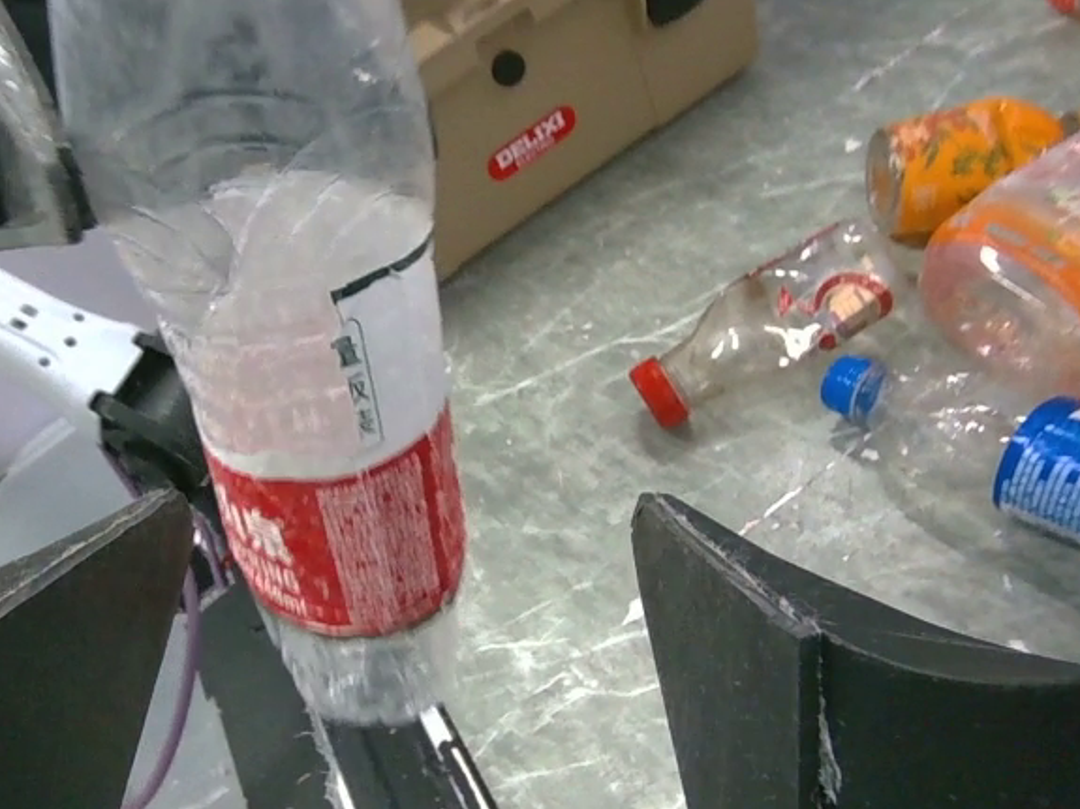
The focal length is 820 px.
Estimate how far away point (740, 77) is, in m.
0.663
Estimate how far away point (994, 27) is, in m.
0.570
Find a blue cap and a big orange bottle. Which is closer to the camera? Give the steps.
Blue cap: at (851, 383), depth ≈ 40.6 cm
Big orange bottle: at (1073, 271), depth ≈ 34.9 cm
Depths: 34.9 < 40.6
Closer: big orange bottle
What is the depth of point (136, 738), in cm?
12.7
